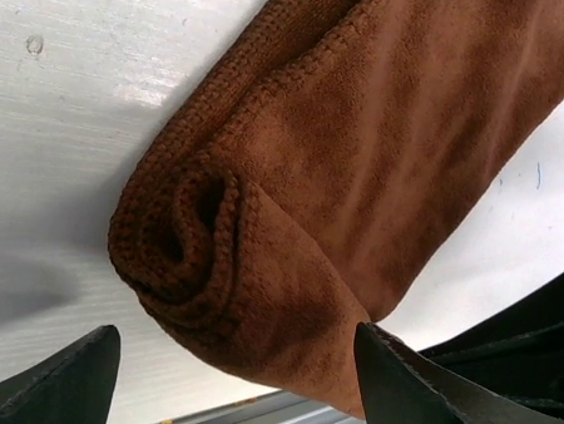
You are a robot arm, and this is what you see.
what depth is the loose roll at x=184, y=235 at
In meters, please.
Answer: ~0.135 meters
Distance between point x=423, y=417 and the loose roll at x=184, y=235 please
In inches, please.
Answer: ~3.0 inches
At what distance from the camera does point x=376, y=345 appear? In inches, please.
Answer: ~4.8 inches
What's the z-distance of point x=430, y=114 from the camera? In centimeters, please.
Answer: ~20.2 centimeters
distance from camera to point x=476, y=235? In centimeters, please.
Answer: ~30.1 centimeters
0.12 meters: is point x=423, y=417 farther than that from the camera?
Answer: No
